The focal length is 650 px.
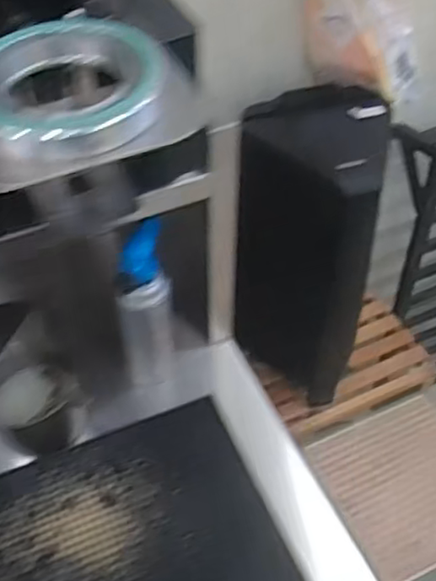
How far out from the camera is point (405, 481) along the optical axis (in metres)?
1.15

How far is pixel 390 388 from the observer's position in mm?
1264

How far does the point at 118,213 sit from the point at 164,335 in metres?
0.34

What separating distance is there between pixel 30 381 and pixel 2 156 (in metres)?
0.46

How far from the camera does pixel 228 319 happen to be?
86.1cm

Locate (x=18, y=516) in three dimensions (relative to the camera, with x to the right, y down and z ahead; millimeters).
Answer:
(-232, 262, 731)

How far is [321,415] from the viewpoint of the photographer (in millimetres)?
1216

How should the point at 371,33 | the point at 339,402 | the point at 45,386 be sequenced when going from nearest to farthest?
1. the point at 45,386
2. the point at 371,33
3. the point at 339,402

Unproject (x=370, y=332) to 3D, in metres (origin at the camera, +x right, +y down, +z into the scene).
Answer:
(0.330, 0.093, 1.428)

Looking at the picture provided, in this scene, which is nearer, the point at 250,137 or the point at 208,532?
the point at 208,532

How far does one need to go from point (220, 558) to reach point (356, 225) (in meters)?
0.46

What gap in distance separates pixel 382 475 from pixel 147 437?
0.54 meters

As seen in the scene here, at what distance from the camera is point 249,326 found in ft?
3.73

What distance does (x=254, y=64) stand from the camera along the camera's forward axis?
977mm

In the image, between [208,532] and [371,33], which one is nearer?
[208,532]

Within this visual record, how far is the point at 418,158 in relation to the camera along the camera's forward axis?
1.20 m

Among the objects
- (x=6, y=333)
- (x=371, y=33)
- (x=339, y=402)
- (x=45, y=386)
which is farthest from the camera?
(x=339, y=402)

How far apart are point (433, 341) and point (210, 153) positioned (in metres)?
1.28

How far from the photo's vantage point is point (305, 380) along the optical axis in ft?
3.77

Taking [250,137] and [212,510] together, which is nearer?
[212,510]

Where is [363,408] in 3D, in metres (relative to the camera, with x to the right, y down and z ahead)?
(0.274, 0.224, 1.235)

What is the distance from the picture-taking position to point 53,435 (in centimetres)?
77.3

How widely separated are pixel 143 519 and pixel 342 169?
19.67 inches
